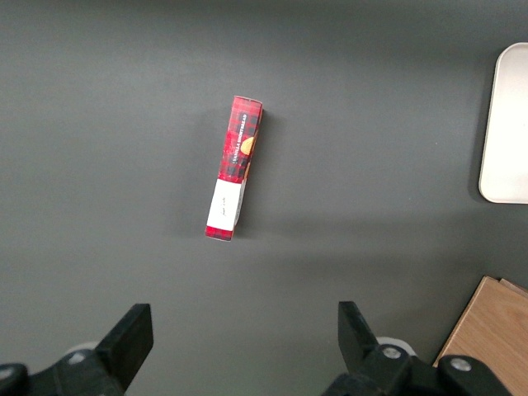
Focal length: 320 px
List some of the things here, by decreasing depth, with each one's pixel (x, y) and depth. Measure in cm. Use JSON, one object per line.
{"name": "white tray", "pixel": [504, 172], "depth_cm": 54.9}
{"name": "red plaid box", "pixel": [241, 136], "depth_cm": 44.1}

